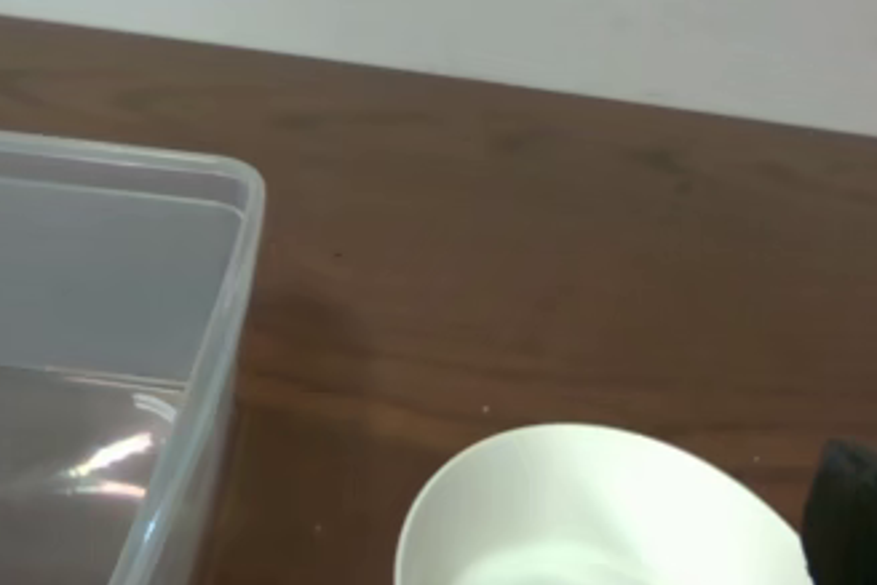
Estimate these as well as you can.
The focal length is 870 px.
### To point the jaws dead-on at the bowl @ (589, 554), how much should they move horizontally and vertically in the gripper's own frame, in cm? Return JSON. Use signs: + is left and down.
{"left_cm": -6.8, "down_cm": 15.4}

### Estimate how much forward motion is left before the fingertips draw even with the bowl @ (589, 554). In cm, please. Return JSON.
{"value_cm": 13.4}

